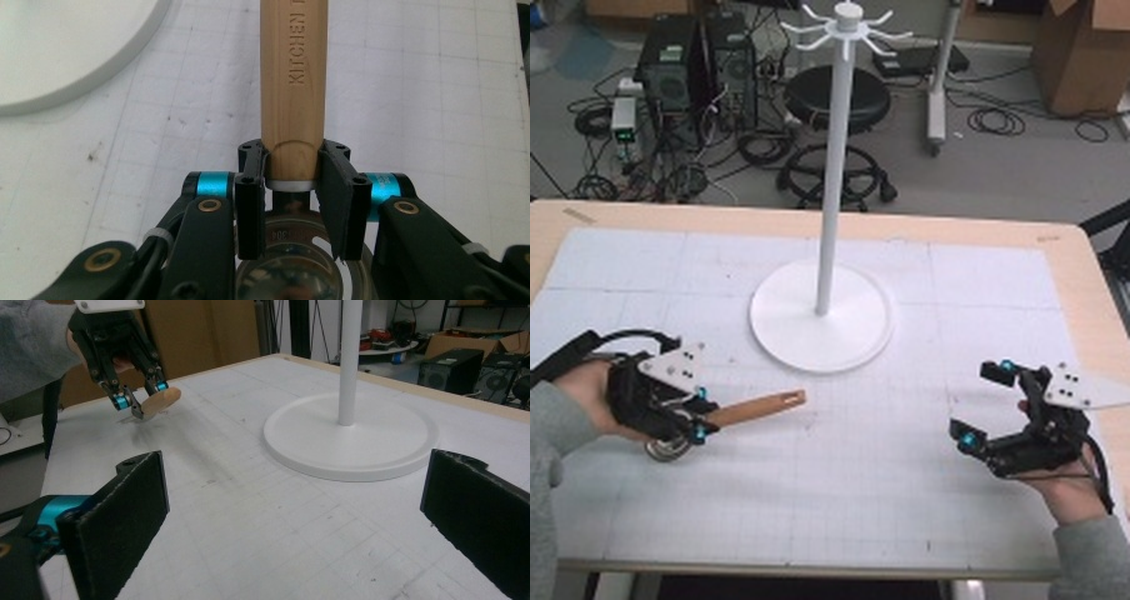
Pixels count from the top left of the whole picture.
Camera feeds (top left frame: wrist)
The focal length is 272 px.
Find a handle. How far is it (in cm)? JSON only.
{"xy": [291, 75], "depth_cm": 8.3}
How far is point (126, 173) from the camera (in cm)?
16.2
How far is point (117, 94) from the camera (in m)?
0.18
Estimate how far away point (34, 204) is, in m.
0.16
